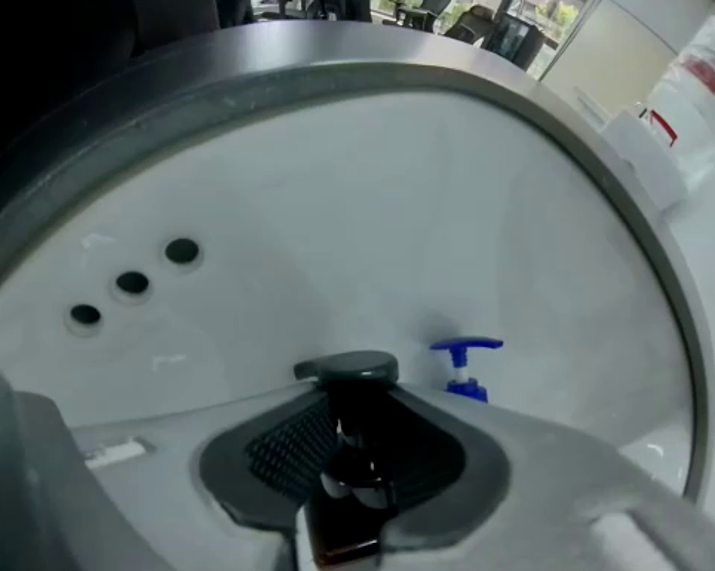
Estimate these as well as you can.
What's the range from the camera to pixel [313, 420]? 83 mm
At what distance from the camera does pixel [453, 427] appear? 65 mm
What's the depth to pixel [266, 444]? 62 mm
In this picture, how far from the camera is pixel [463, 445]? 56 mm
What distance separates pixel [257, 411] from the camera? 73 mm
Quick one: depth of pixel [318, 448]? 87 mm
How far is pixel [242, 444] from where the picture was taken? 55 mm
